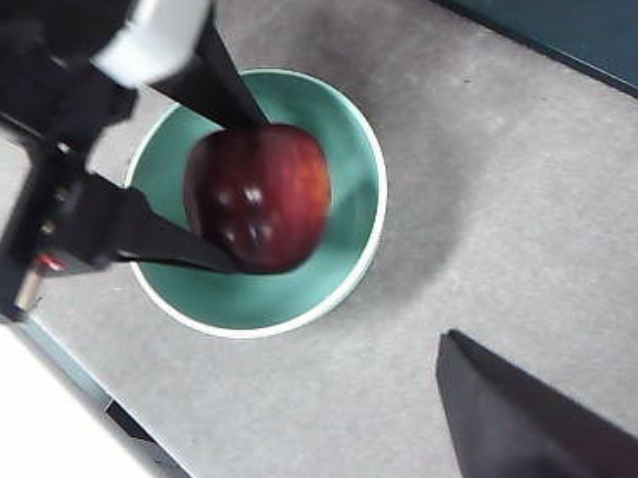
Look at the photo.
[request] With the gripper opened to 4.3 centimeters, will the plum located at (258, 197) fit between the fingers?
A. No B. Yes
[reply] A
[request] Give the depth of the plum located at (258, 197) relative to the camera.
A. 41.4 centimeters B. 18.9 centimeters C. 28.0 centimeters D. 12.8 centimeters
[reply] C
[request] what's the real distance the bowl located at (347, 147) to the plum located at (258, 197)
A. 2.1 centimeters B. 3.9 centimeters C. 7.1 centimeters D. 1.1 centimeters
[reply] C
